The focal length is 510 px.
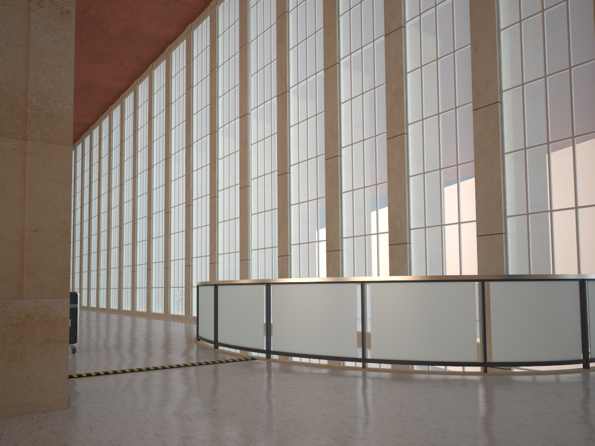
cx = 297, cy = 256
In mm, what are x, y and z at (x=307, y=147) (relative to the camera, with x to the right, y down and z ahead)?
(410, -4395, 20739)

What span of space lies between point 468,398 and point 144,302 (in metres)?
31.8

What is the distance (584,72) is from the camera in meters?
12.0

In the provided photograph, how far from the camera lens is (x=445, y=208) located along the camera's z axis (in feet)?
49.6

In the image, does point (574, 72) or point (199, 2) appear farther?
point (199, 2)

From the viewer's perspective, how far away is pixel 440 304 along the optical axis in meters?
9.40

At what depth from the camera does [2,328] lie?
21.1 feet

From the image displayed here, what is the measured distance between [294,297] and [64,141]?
549 cm

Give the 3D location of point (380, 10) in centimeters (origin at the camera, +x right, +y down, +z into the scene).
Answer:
(285, -843, 1756)

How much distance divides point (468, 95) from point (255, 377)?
1035 centimetres

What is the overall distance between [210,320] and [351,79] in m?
10.4

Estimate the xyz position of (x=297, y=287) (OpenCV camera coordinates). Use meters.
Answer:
(-0.01, 0.64, 10.78)

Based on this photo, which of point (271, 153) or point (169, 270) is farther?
point (169, 270)

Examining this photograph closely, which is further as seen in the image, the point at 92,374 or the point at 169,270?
the point at 169,270

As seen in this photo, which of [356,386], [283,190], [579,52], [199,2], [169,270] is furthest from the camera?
[169,270]

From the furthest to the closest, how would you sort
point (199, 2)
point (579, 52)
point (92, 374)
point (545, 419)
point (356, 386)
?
1. point (199, 2)
2. point (579, 52)
3. point (92, 374)
4. point (356, 386)
5. point (545, 419)

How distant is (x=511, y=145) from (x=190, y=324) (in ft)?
50.3

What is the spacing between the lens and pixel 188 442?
5.22 meters

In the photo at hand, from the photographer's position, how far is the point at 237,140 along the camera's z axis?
1009 inches

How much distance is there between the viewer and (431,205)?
15533 millimetres

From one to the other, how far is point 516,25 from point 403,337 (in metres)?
9.25

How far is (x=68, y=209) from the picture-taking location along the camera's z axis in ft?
22.8

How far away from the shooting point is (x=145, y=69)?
121 ft
